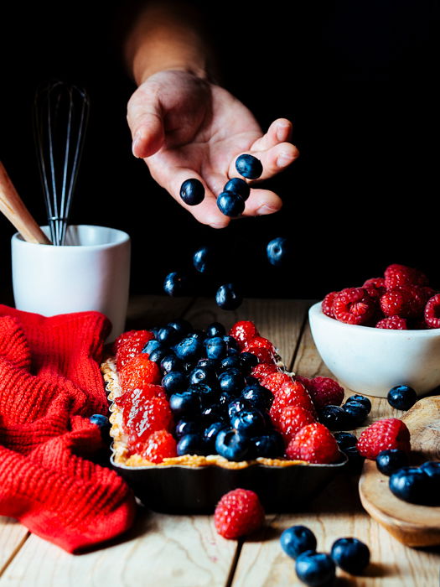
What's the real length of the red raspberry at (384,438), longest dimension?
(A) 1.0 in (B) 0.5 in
A
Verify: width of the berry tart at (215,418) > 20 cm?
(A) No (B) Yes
A
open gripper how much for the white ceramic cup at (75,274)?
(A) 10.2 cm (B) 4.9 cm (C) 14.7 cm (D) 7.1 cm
D
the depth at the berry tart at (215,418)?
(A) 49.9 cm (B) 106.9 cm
A
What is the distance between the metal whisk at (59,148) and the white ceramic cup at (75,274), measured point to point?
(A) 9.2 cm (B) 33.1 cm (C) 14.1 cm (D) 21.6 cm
D
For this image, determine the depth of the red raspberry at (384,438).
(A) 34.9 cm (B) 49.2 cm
B
